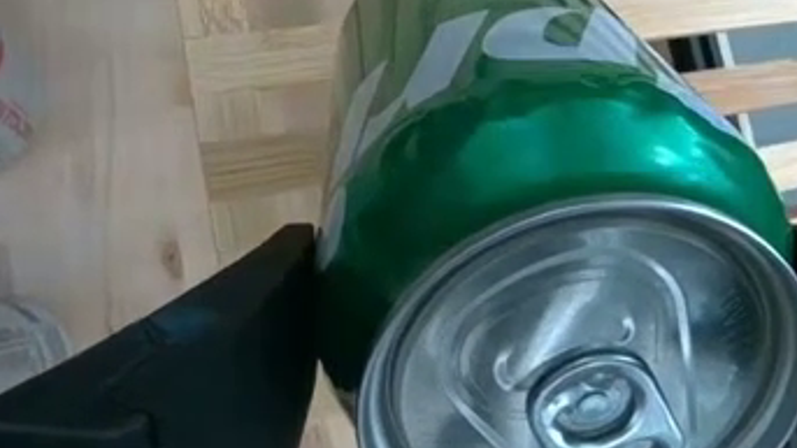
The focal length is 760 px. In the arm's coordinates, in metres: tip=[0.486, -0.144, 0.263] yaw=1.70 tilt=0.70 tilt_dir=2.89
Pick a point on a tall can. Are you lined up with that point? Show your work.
Tall can: at (570, 344)
Spot straight below the gripper: (576, 266)
Offset right in the picture ≈ -0.008 m
Offset up in the picture ≈ -0.011 m
Picture right, in the arm's axes = (cos(yaw), sin(yaw)) = (cos(1.70), sin(1.70)) = (-0.129, 0.992)
Picture up, in the arm's axes = (-sin(yaw), cos(yaw)) = (-0.992, -0.129)
Move = offset right × picture right + offset up × picture up = -0.008 × (-0.129, 0.992) + (-0.011) × (-0.992, -0.129) = (0.012, -0.007) m
Goal = tip + move = (0.486, -0.144) + (0.012, -0.007) = (0.498, -0.151) m
Distance to move = √(0.012² + (-0.007)²) = 0.014 m
Lined up (within 0.02 m)? 0.014 < 0.02, so yes
